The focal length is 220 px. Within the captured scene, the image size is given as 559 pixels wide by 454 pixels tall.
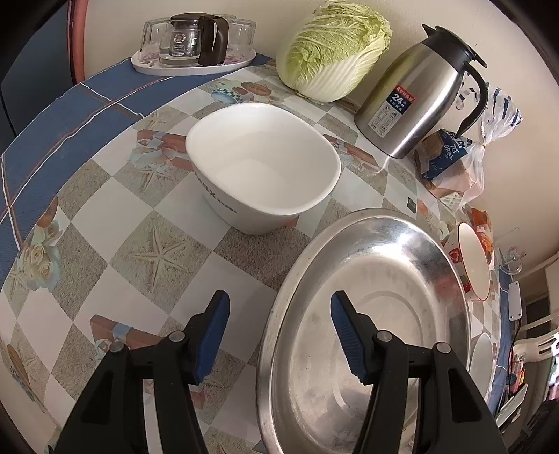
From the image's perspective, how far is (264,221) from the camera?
139 mm

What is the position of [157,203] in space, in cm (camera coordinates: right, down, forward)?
(-10.7, -3.2, 16.5)

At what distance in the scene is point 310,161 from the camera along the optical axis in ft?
0.59

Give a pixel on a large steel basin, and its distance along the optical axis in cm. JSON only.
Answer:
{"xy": [401, 291], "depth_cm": 16.5}

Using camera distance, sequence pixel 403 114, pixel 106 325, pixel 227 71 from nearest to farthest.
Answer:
1. pixel 106 325
2. pixel 403 114
3. pixel 227 71

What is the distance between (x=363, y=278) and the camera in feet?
0.51

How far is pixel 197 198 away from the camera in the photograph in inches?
7.06

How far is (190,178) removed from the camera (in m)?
0.19

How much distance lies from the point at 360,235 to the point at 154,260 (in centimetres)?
15.7

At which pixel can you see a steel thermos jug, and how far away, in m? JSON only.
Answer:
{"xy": [415, 98], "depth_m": 0.225}

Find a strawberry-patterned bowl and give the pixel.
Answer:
(471,262)

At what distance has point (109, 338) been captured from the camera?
4.32 inches

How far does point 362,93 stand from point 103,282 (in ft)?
1.76

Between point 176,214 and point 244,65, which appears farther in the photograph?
point 244,65

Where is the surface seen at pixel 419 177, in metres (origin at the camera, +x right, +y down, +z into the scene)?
(0.272, -0.120, 0.336)

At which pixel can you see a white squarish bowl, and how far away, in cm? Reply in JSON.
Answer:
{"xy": [266, 171], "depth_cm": 21.2}

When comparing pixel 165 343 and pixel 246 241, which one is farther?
pixel 246 241

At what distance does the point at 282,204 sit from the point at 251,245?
51mm

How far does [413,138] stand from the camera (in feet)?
0.95

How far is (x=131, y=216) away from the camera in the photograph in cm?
15.2

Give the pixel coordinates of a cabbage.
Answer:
[335,52]

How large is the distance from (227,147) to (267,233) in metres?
0.09
